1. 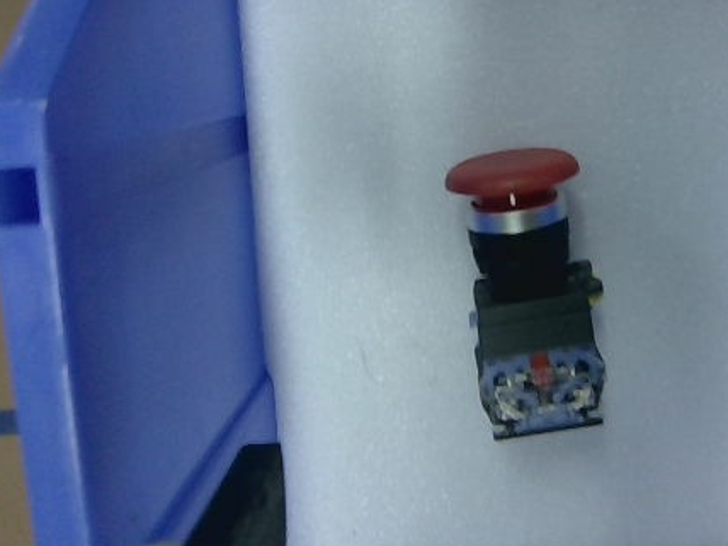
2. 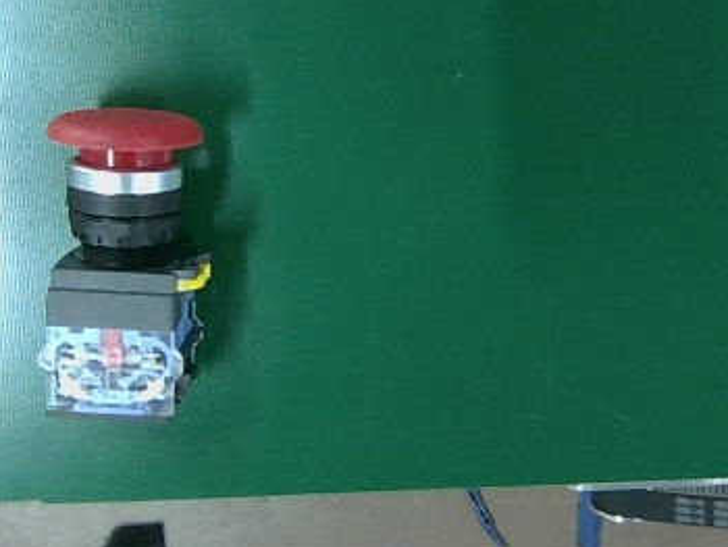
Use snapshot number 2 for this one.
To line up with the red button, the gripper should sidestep left.
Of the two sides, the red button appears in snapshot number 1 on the right.
